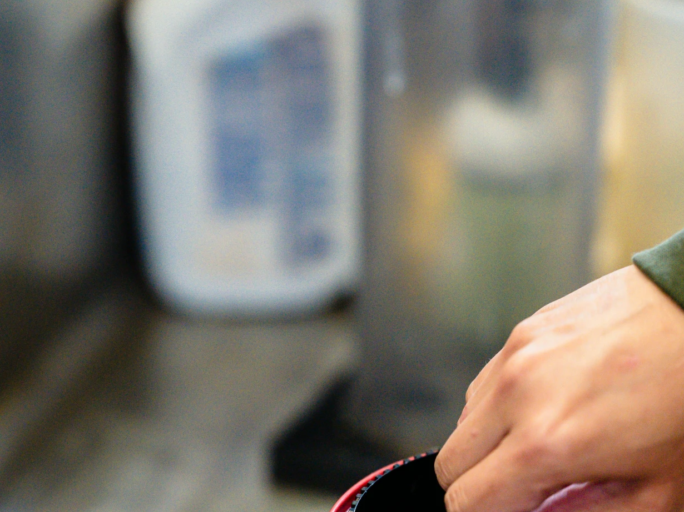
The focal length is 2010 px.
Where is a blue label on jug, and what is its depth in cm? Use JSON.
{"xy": [278, 139], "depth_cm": 121.8}
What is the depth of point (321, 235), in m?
1.26
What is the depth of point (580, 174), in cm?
105.1
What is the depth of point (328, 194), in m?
1.25
